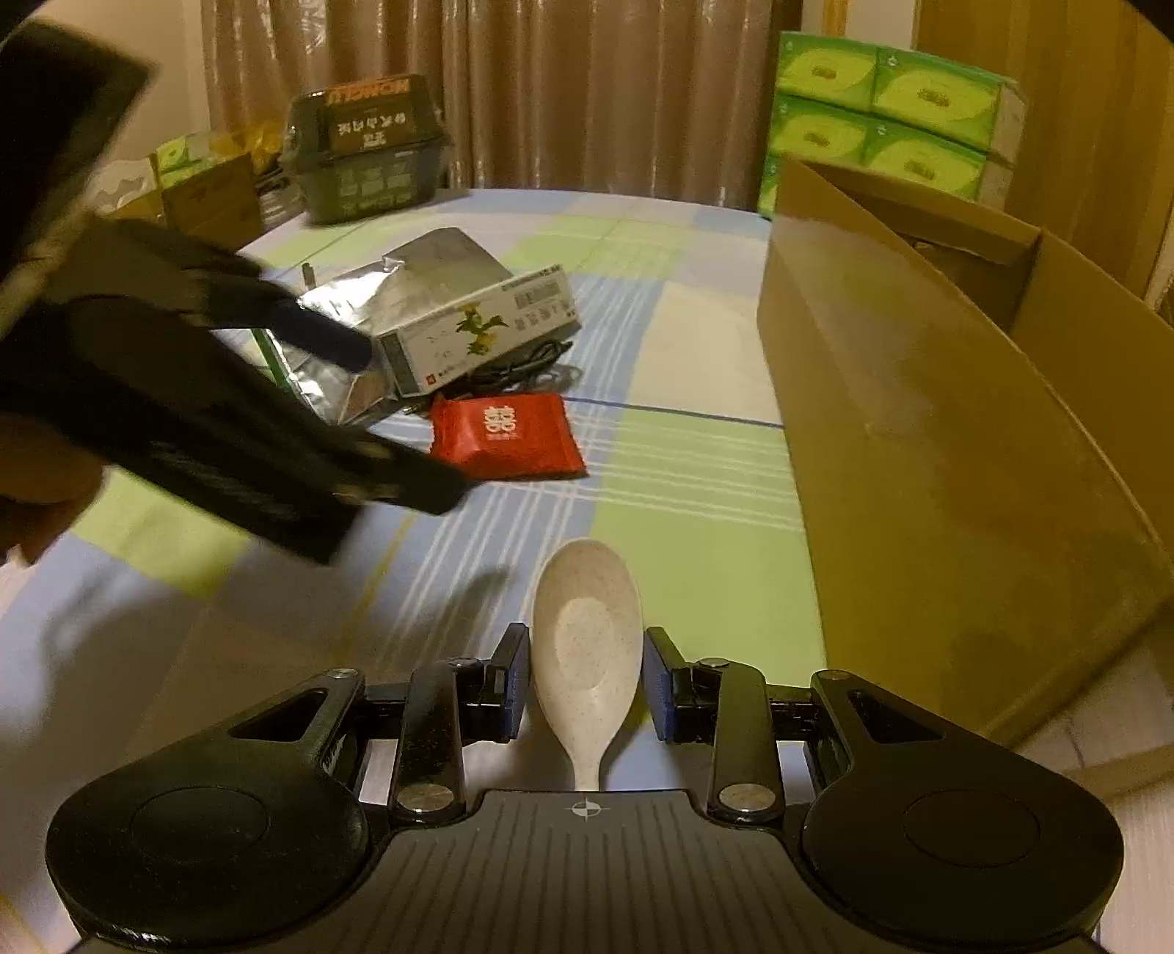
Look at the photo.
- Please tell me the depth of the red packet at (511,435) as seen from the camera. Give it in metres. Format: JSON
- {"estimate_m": 0.243}
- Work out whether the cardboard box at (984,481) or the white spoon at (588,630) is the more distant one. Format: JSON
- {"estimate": "white spoon"}
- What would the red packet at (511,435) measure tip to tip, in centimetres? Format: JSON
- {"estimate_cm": 6.4}
